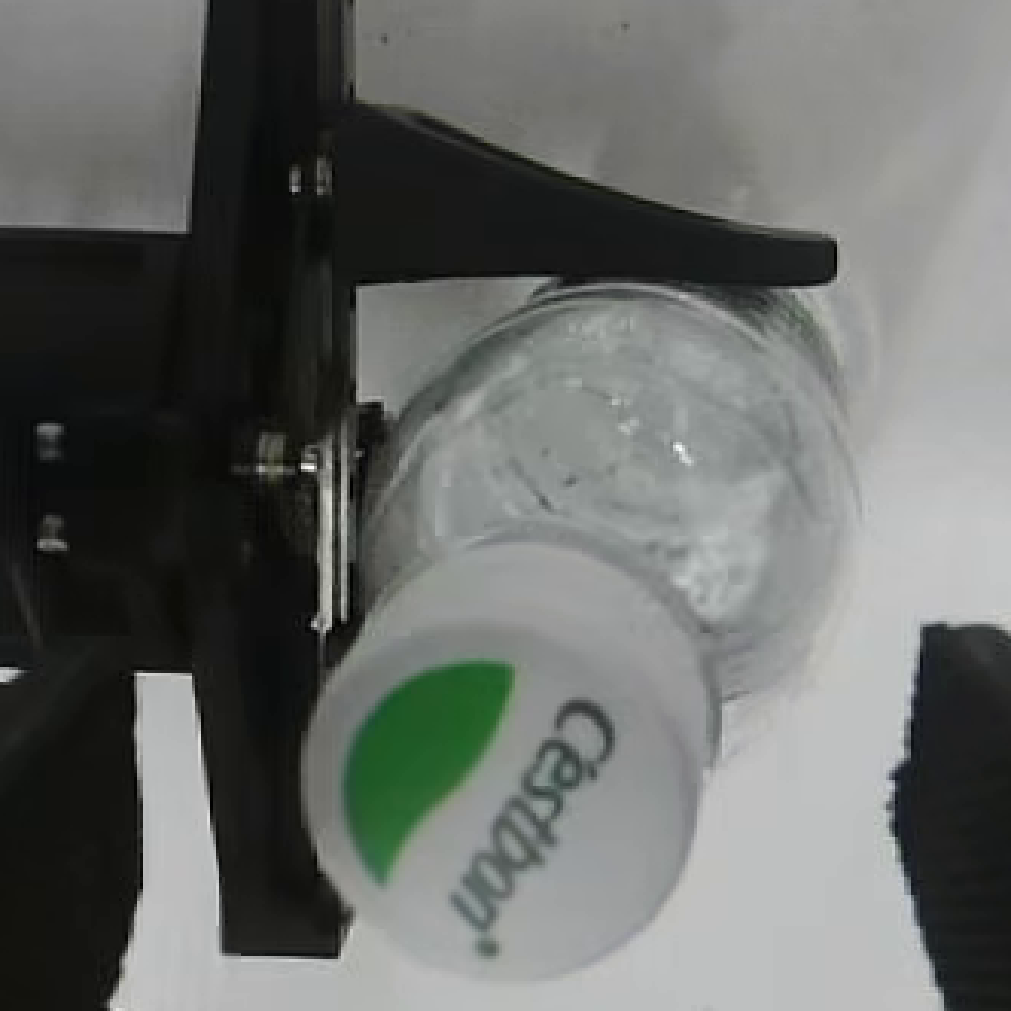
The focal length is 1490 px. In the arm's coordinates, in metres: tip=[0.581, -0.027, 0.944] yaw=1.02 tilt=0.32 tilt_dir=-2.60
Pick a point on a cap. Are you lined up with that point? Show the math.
Cap: pixel (510, 793)
Where the gripper would land: (526, 744)
Gap right in the picture ≈ 0.002 m
Gap up in the picture ≈ 0.001 m
Picture right, in the arm's axes = (cos(yaw), sin(yaw)) = (cos(1.02), sin(1.02)) = (0.523, 0.852)
Picture up, in the arm's axes = (-sin(yaw), cos(yaw)) = (-0.852, 0.523)
Move = gap right × picture right + gap up × picture up = 0.002 × (0.523, 0.852) + 0.001 × (-0.852, 0.523) = (0.000, 0.002) m
Target = tip + move = (0.581, -0.027) + (0.000, 0.002) = (0.581, -0.025) m
Length of the move = √(0.000² + 0.002²) = 0.002 m
Lined up (within 0.02 m)? 0.002 < 0.02, so yes
